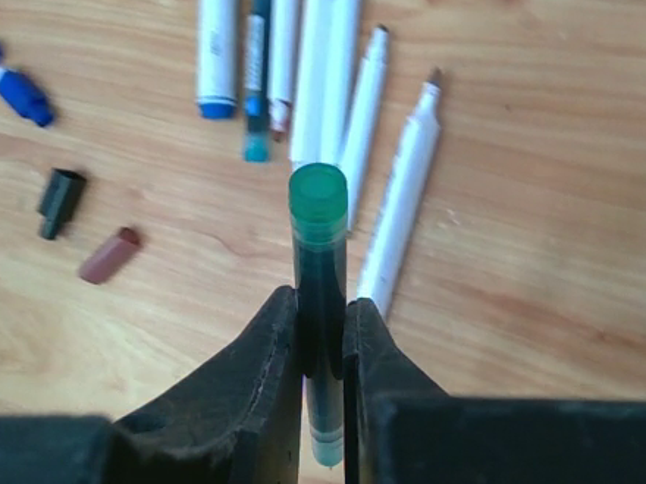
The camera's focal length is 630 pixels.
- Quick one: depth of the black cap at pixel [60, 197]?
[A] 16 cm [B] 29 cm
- B
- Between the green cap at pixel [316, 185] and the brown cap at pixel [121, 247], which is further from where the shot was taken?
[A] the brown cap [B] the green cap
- A
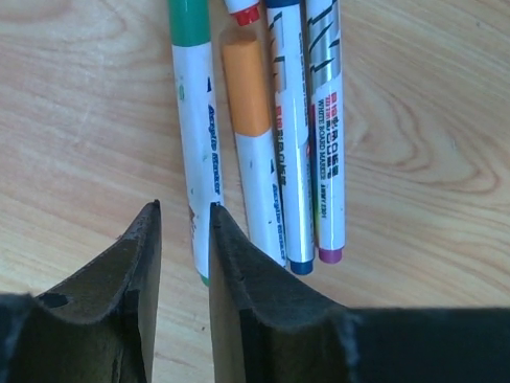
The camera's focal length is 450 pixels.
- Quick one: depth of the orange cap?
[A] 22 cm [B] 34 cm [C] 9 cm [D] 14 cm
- D
